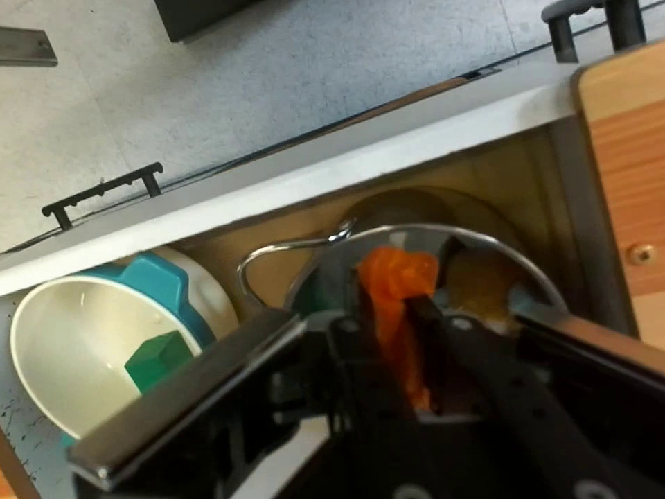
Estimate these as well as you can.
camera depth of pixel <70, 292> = 309 mm
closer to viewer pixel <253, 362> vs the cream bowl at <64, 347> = Pixel <253, 362>
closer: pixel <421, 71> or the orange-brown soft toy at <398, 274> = The orange-brown soft toy at <398, 274>
